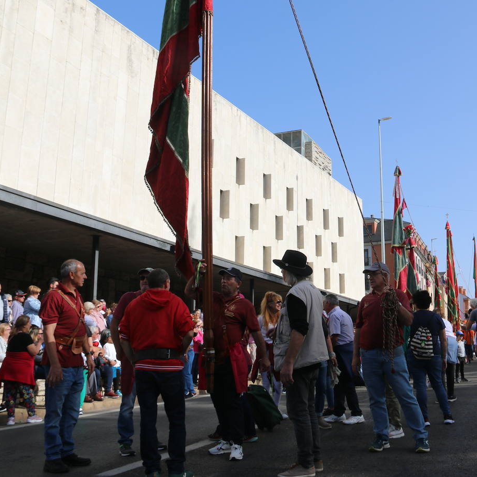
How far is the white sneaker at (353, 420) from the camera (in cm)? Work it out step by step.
Edges: (341, 421), (364, 419)
Physical size across the view: about 31.8 cm
Size in pixels = sqrt((364 - 341)^2 + (421 - 419)^2) = 23 px
Focal length: about 580 px
Depth = focal length * physical size / size in pixels = 580 * 31.8 / 23 = 801.9 cm
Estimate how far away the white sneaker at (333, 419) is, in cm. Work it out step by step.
Edges: (324, 419), (346, 417)
Physical size across the view: about 32.4 cm
Size in pixels = sqrt((346 - 324)^2 + (419 - 417)^2) = 22 px
Depth = focal length * physical size / size in pixels = 580 * 32.4 / 22 = 854.2 cm
